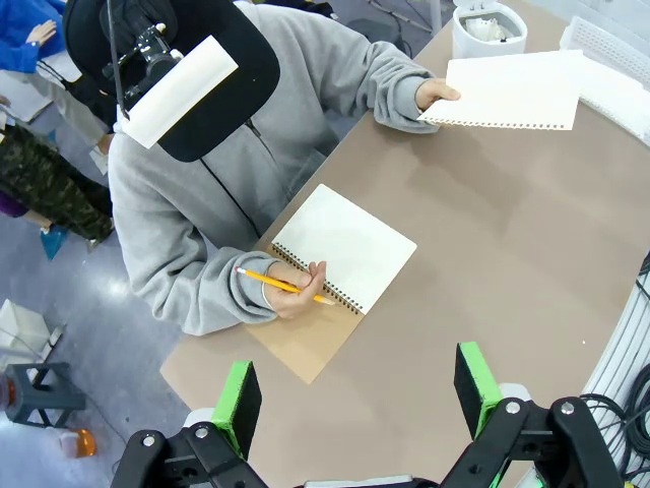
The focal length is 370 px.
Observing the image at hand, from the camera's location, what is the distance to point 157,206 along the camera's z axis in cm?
56.5

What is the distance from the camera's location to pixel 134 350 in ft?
5.271

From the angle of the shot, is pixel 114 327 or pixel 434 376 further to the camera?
pixel 114 327

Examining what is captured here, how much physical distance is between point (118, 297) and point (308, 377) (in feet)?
5.182

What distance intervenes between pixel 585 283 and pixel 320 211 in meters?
0.473

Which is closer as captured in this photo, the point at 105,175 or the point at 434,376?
the point at 434,376

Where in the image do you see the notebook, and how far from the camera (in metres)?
(346, 245), 0.607 metres

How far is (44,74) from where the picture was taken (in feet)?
3.628

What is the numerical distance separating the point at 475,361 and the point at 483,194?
51.2cm

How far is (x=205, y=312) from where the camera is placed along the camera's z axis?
562mm

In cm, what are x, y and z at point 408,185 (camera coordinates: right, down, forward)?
(14.5, -10.9, 61.3)

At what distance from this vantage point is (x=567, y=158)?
558 mm

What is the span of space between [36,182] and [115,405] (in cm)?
115.2

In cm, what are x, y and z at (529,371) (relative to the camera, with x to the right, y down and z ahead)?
(31.3, 18.6, 47.7)

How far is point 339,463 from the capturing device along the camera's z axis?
0.503 m

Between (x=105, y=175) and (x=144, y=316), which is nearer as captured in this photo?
(x=144, y=316)

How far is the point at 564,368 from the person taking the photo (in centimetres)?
46.4

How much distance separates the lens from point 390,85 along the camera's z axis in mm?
578
